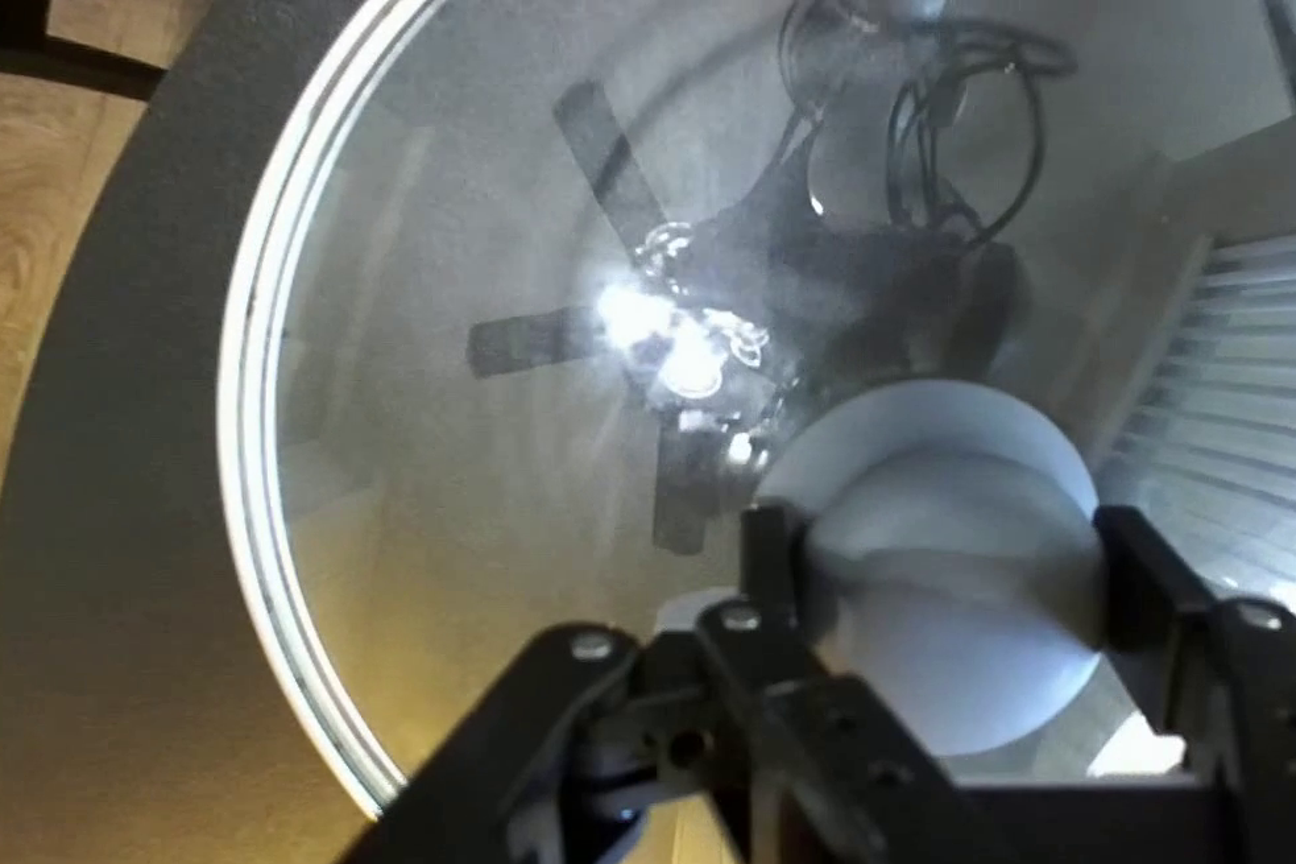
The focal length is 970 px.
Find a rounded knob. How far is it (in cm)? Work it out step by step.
Location: (960, 660)
Edge pixels: (857, 481), (1073, 697)
Apparent size = √((1073 − 857)² + (697 − 481)²) = 305 px
Real size ≈ 4.7 cm
Depth = focal length × real size / apparent size = 970 × 4.7 / 305 = 14.9 cm
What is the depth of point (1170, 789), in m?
0.097
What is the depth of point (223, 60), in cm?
31.4
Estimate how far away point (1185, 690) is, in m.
0.133
